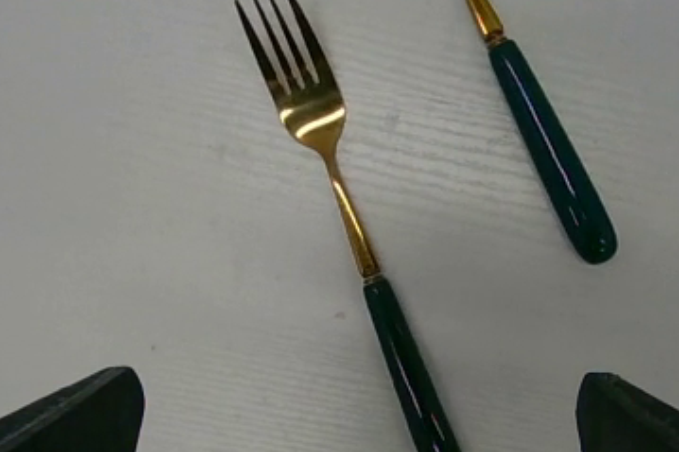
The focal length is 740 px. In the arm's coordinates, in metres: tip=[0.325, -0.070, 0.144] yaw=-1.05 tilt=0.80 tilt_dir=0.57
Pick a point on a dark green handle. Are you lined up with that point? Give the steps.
Dark green handle: at (403, 356)
Where the gripper would land, going straight down: (388, 320)
Offset right in the picture ≈ 0.006 m
Offset up in the picture ≈ -0.012 m
Picture right, in the arm's axes = (cos(yaw), sin(yaw)) = (cos(-1.05), sin(-1.05)) = (0.498, -0.867)
Picture up, in the arm's axes = (-sin(yaw), cos(yaw)) = (0.867, 0.498)
Move = offset right × picture right + offset up × picture up = 0.006 × (0.498, -0.867) + (-0.012) × (0.867, 0.498) = (-0.007, -0.011) m
New position = tip + move = (0.325, -0.070) + (-0.007, -0.011) = (0.318, -0.081) m
Length of the move = √((-0.007)² + (-0.011)²) = 0.013 m
Lined up (within 0.02 m)? 0.013 < 0.02, so yes
